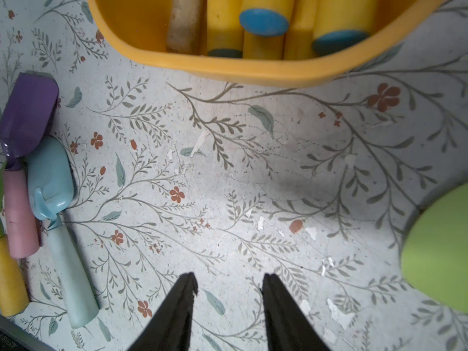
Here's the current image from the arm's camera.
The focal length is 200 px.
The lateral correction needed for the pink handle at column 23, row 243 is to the left.
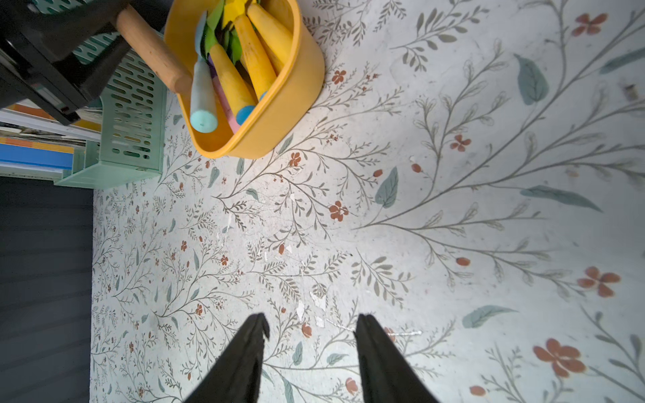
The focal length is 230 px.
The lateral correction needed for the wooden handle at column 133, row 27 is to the left.
